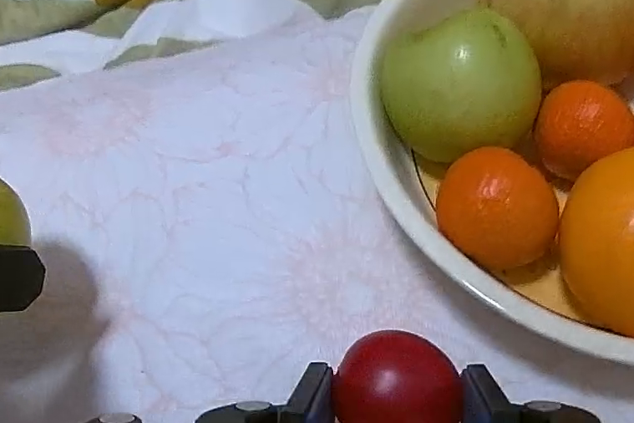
How wide must the gripper open to fit around the apple near x=460, y=84?
5.0 cm.
Which one is more distant from the lens: the apple near x=460, y=84 or the red fruit near x=395, y=386?
The apple.
